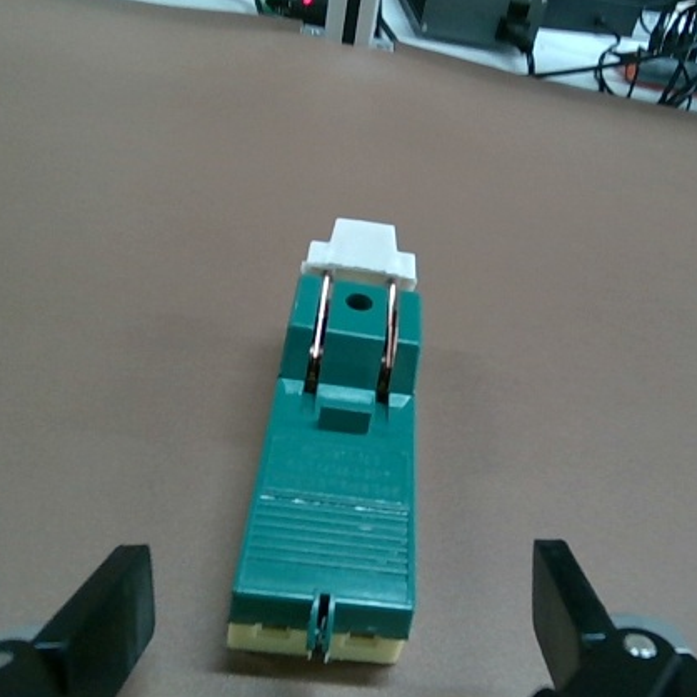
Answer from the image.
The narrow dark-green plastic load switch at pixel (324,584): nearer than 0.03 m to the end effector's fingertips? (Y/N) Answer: Y
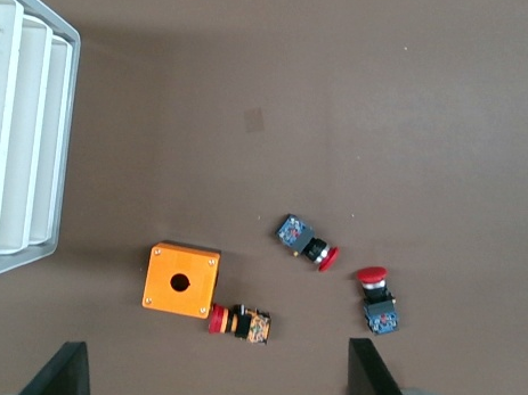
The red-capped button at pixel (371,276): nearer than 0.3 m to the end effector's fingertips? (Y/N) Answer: N
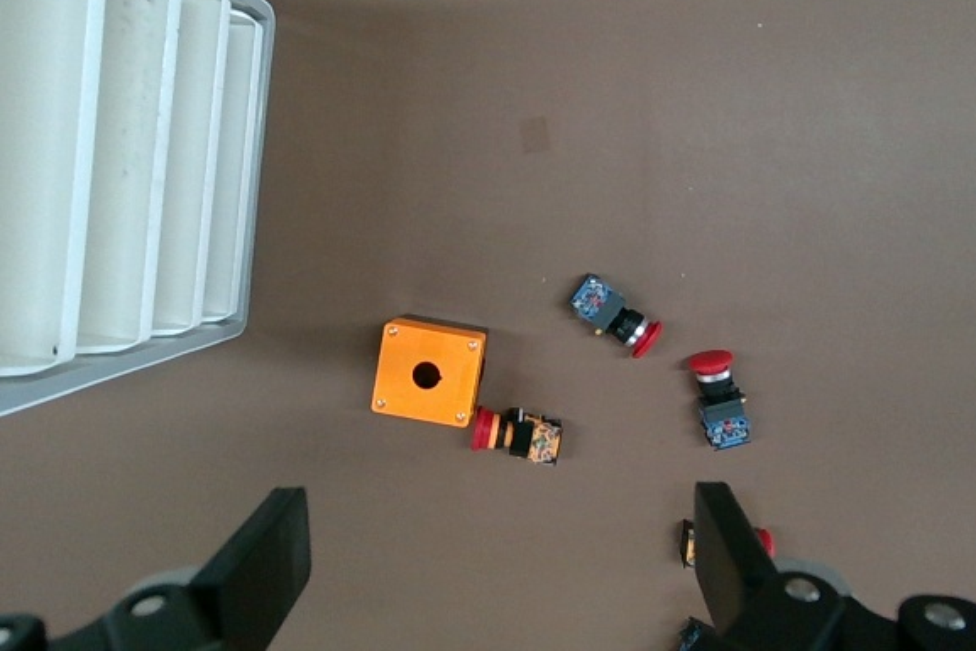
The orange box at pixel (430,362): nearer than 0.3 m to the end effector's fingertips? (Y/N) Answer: N
